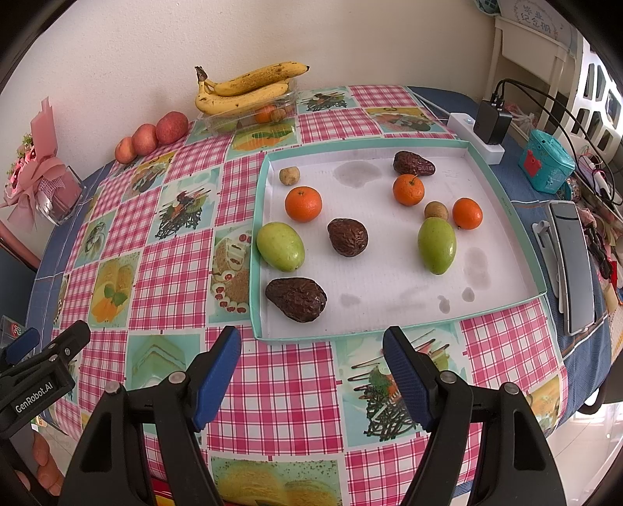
> At what distance from the camera does the tray near 499,192 appear? [metres]
Looks like 0.220 meters.
> At what distance from the camera does the orange near 304,204 appear? [metres]
Looks like 0.235 meters.
> At what distance from the camera does the power strip near 489,151 appear? [metres]
Looks like 0.260 meters.
> At what distance from the camera does the small tan fruit near 436,210 appear? [metres]
Looks like 0.220 meters.
> At what distance from the camera does the green fruit near 280,246 appear? [metres]
Looks like 0.211 meters.
> At what distance from the camera does the point at 288,264 appear? [metres]
Looks like 0.212 meters.
